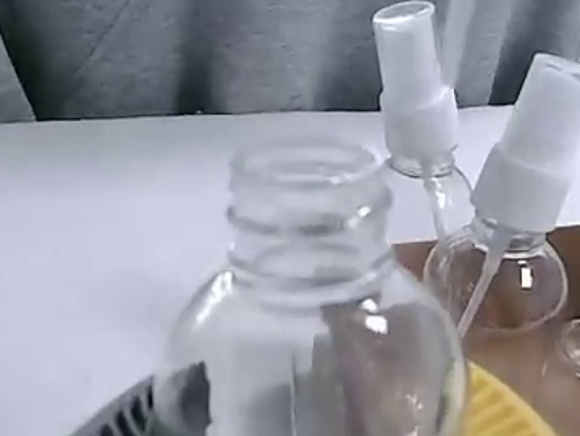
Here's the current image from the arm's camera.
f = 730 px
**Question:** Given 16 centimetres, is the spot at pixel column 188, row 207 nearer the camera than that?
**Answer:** No.

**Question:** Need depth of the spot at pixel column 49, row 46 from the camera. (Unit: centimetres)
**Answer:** 47.6 centimetres.

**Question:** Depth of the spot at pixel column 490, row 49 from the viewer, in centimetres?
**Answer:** 50.8 centimetres.

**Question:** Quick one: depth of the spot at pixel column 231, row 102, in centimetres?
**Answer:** 50.4 centimetres.

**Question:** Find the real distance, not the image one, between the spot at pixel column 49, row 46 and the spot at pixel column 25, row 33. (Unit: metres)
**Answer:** 0.017 metres.

